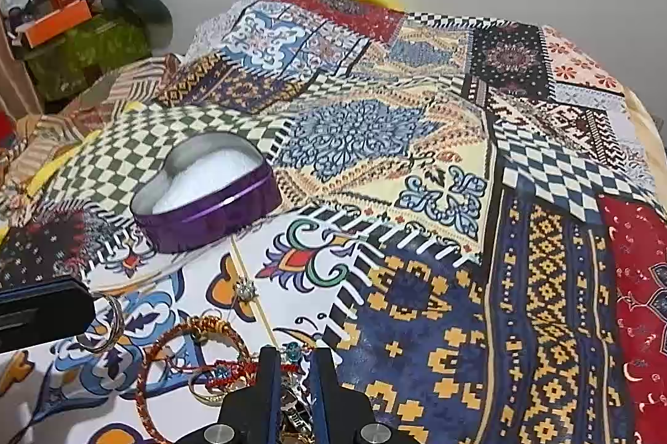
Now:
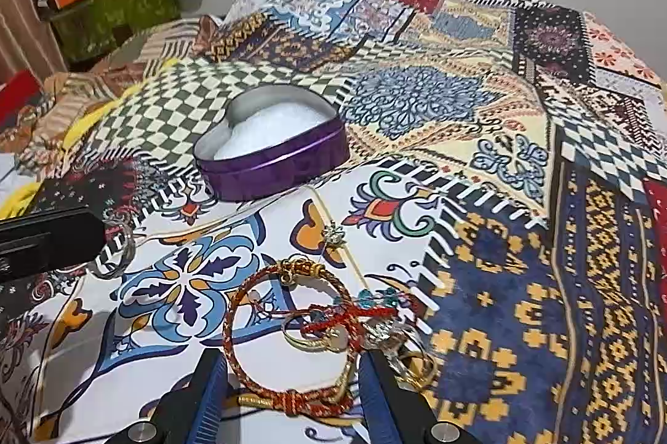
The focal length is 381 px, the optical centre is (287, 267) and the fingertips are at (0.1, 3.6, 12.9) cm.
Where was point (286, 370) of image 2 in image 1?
[189, 422]
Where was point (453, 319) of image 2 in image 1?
[357, 372]
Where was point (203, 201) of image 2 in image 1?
[143, 253]
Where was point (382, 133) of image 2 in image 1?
[315, 175]
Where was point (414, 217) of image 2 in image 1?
[327, 266]
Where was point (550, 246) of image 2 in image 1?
[484, 282]
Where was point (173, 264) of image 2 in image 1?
[103, 320]
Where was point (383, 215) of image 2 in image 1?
[297, 266]
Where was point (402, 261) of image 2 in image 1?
[310, 313]
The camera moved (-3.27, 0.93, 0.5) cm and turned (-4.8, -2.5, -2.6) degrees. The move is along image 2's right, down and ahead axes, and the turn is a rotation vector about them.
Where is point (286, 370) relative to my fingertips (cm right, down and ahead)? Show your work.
Match in image 1: (189, 422)
Lens distortion: too large to triangulate
Estimated depth ≈ 13.1 cm
Right of the camera ≈ -0.1 cm
Down from the camera ≈ 3.7 cm
Offset = (right, down, depth) - fingertips = (-0.1, 3.7, 13.1) - (0.1, 3.6, 12.9) = (-0.2, 0.1, 0.2) cm
Between the fingers? yes
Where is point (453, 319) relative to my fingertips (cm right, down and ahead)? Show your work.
Match in image 1: (357, 372)
Lens distortion: too large to triangulate
Estimated depth ≈ 13.4 cm
Right of the camera ≈ 6.3 cm
Down from the camera ≈ 2.0 cm
Offset = (right, down, depth) - fingertips = (6.3, 2.0, 13.4) - (0.1, 3.6, 12.9) = (6.2, -1.6, 0.5) cm
Between the fingers? no
